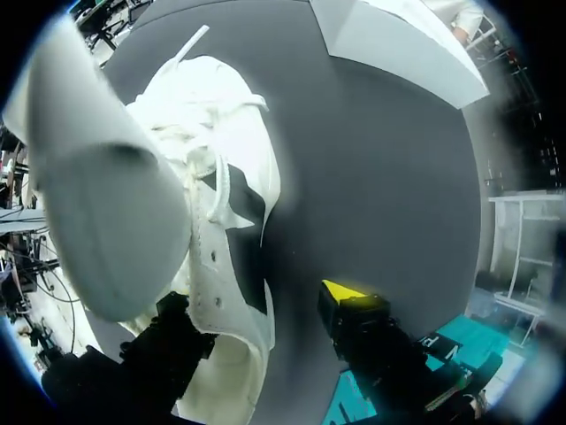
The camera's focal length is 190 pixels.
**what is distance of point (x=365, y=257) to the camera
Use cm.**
Maybe 16.9 cm.

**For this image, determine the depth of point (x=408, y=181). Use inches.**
About 6.8 in.

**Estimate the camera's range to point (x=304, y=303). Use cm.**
Approximately 16.5 cm.

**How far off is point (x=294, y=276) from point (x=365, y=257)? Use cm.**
About 7.4 cm.

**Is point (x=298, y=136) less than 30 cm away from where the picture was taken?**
yes

